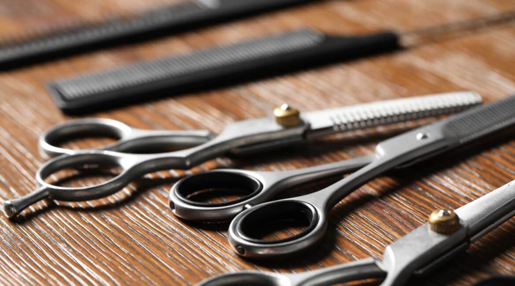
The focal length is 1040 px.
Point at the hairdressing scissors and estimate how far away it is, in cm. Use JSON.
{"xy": [209, 142], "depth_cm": 35.2}
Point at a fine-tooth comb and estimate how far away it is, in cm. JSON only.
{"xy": [211, 67], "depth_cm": 42.8}
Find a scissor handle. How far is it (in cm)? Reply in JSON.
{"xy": [245, 186], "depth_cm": 33.2}
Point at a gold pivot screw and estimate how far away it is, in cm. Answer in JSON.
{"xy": [444, 221], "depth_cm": 29.3}
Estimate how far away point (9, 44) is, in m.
0.473
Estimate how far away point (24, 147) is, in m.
0.379
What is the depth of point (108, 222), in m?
0.330
